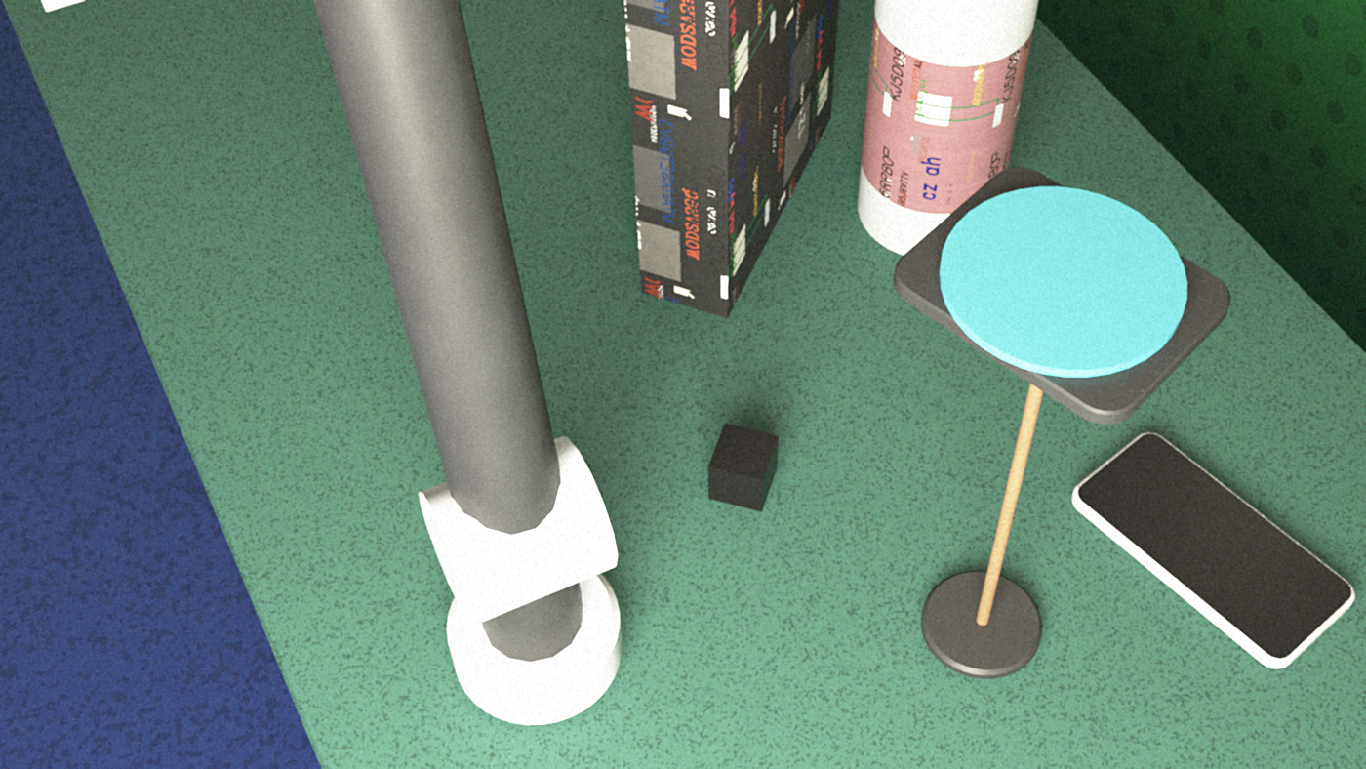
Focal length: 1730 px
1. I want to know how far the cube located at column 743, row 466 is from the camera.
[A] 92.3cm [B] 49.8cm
A
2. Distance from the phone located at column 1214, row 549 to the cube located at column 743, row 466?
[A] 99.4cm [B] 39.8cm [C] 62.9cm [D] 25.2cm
D
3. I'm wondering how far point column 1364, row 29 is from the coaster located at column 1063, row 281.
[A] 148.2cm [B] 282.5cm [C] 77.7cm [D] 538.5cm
C
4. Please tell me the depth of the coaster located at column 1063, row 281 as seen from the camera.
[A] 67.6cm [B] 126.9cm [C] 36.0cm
A
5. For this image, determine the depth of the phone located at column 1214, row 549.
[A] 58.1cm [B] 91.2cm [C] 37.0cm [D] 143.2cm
B
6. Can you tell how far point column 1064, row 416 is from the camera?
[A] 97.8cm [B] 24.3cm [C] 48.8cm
A
